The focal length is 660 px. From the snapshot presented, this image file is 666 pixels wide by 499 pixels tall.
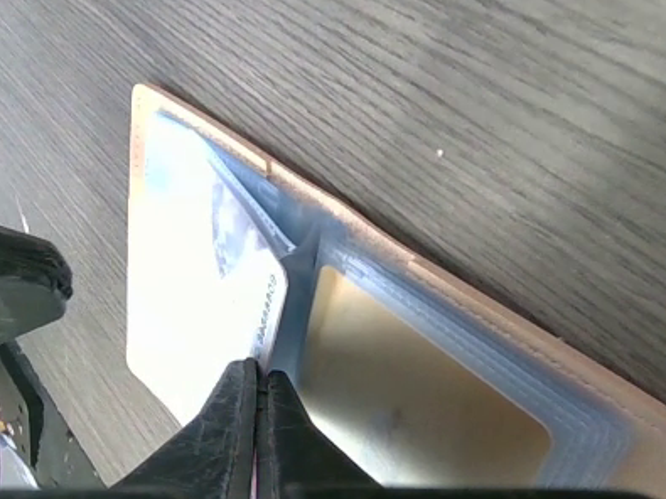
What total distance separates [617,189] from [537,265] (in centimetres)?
1.8

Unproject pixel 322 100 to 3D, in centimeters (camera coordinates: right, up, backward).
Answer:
(-0.2, 3.0, -13.6)

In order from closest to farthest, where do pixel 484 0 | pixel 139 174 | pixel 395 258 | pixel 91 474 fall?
pixel 484 0, pixel 395 258, pixel 139 174, pixel 91 474

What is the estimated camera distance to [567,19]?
0.319 ft

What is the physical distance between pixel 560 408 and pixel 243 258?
78mm

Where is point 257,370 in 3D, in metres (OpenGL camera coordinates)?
(-0.016, -0.025, -0.137)

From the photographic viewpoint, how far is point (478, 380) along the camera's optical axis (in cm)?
12.0

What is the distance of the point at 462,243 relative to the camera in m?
0.12

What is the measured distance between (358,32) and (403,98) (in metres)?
0.02

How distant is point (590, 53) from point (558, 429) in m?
0.06

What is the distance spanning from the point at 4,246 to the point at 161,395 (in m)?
0.09

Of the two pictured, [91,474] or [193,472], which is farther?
[91,474]

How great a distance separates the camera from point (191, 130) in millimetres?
167

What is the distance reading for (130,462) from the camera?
0.28m

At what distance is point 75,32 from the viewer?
20.9 centimetres

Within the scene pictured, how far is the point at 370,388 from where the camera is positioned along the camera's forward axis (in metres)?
0.14

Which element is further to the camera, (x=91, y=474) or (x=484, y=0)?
(x=91, y=474)

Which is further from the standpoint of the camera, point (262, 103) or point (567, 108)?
point (262, 103)

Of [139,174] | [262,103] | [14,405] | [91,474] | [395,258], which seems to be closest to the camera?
[395,258]

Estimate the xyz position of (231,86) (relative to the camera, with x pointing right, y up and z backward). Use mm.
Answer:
(-24, 38, -156)

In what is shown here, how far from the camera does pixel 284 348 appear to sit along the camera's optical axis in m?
0.15

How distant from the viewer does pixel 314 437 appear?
98mm
